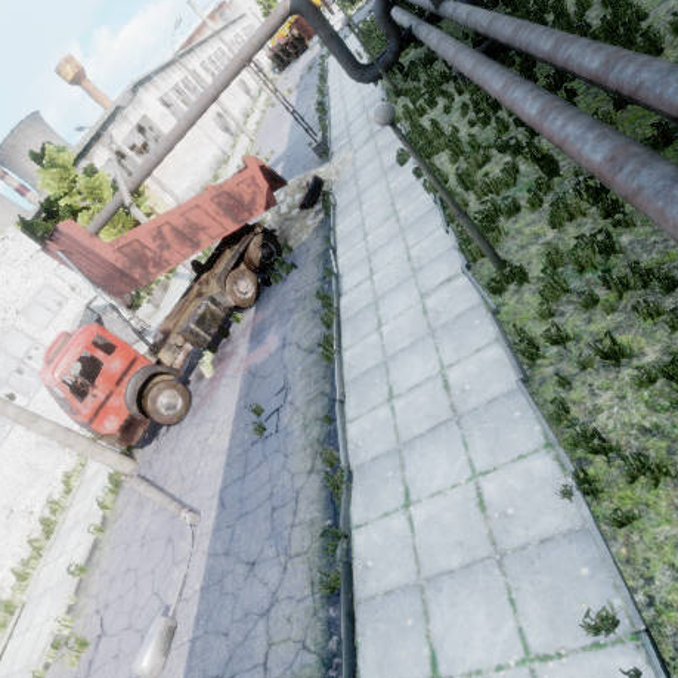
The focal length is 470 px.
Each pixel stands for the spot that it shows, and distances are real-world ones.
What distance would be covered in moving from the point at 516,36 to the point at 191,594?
13.5 m

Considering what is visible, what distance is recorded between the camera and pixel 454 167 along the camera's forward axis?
11.8 metres

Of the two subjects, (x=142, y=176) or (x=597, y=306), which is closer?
(x=597, y=306)

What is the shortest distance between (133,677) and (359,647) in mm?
5007

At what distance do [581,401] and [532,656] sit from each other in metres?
2.78

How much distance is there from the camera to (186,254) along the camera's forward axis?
1368 cm

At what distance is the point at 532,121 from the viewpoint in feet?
27.4

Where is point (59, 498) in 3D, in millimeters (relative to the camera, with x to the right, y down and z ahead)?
(-10153, 5775, 16275)

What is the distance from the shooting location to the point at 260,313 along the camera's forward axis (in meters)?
14.6

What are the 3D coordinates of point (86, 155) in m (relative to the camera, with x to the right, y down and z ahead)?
(-23.36, -16.92, 41.17)

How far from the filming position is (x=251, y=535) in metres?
8.33

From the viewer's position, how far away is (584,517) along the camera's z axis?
512cm

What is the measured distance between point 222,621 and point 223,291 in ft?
30.9

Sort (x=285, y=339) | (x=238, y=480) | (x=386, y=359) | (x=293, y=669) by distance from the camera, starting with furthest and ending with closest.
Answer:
(x=285, y=339), (x=238, y=480), (x=386, y=359), (x=293, y=669)

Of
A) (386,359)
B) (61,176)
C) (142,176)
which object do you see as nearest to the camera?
(386,359)

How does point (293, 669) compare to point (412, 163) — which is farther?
point (412, 163)

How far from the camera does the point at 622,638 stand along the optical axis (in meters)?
4.34

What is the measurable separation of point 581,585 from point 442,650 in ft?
5.21

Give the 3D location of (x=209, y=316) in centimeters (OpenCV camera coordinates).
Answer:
(-398, -68, 1396)

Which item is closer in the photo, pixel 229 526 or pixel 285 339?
pixel 229 526

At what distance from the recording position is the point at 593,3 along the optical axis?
12150 mm

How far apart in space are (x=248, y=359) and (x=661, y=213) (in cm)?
991

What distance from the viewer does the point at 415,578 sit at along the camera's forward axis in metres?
5.87
